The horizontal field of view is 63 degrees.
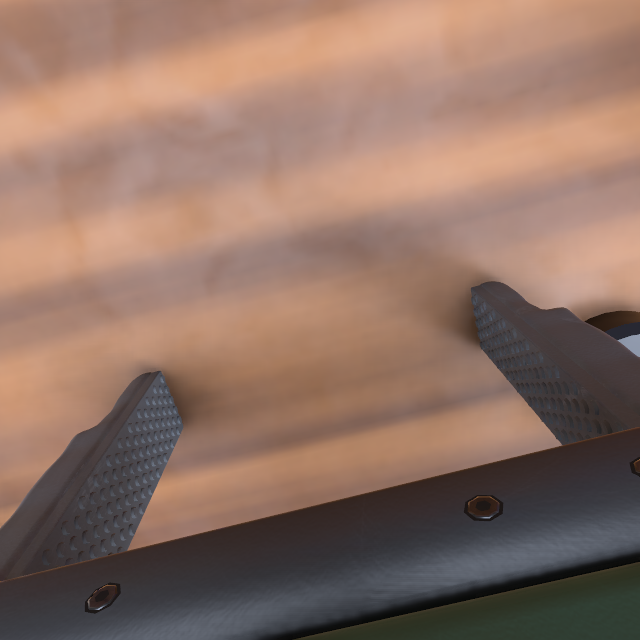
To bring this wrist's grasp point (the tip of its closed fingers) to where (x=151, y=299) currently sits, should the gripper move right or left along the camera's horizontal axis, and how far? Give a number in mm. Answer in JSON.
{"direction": "left", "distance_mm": 58}

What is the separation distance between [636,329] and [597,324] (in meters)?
0.012

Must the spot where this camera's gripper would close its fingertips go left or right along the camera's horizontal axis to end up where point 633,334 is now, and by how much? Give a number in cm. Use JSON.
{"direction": "right", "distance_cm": 10.0}

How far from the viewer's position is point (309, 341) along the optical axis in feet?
0.600

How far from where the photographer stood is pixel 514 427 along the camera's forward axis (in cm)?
19.5

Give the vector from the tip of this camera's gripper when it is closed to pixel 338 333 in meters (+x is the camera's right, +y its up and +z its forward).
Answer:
(0.006, 0.009, -0.003)

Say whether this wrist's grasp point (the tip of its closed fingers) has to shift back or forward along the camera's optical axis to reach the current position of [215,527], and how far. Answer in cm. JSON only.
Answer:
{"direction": "forward", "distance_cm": 2.2}

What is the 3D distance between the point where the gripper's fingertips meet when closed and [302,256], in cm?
3.8

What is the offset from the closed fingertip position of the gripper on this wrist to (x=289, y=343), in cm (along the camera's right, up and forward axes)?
(-1.1, 0.6, -0.2)

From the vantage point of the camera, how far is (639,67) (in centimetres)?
15.7

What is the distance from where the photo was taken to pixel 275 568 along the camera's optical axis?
6.5 centimetres

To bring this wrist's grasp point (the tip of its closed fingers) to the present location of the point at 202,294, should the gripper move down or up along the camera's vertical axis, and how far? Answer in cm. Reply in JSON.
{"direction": "up", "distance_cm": 2.3}

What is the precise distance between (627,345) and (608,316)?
0.043 ft

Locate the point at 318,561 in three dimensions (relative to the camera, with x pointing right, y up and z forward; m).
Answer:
(0.000, -0.030, 0.064)

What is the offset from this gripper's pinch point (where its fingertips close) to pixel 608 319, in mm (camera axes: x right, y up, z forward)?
(97, 14, -9)

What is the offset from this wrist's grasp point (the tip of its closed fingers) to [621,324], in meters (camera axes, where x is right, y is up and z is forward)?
(0.098, 0.013, -0.015)

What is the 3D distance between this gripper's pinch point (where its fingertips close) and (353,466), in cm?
4.6

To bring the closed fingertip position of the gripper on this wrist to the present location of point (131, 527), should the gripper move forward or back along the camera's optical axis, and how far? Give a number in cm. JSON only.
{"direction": "back", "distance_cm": 4.8}

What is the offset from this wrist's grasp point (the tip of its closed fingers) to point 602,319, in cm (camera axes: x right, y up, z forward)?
(9.6, 1.4, -0.7)
